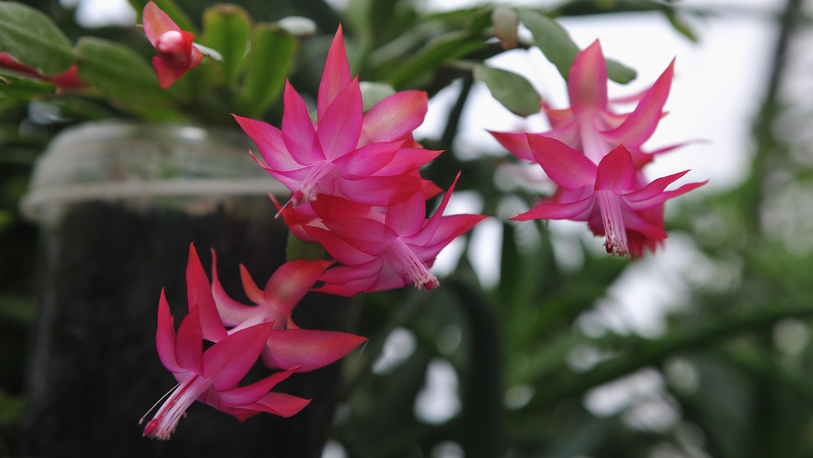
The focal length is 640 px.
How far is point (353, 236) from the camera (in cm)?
17.4
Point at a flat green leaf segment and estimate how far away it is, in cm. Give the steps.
Pixel: (564, 47)
Edges: (517, 10), (627, 82)
Apparent size = √((627 - 517)² + (82 - 10)²) = 131 px
Actual size ≈ 4.9 cm
Depth = focal length · actual size / apparent size = 640 · 4.9 / 131 = 23.9 cm
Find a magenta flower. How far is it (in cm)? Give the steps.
Pixel: (345, 141)
Edges: (240, 126), (439, 152)
Apparent size = √((439 - 240)² + (152 - 126)²) = 201 px
Actual size ≈ 5.4 cm
Depth = focal length · actual size / apparent size = 640 · 5.4 / 201 = 17.2 cm
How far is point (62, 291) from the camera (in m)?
0.308
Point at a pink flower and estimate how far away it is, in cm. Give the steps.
Pixel: (239, 345)
Edges: (141, 419), (328, 263)
Apparent size = √((328 - 141)² + (419 - 263)²) = 244 px
Actual size ≈ 6.9 cm
Depth = focal length · actual size / apparent size = 640 · 6.9 / 244 = 18.1 cm
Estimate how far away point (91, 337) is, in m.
0.295
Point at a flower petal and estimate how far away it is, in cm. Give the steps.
Pixel: (307, 348)
Edges: (263, 353), (366, 339)
Apparent size = √((366 - 263)² + (353 - 339)²) = 104 px
Actual size ≈ 3.0 cm
Depth = focal length · actual size / apparent size = 640 · 3.0 / 104 = 18.5 cm
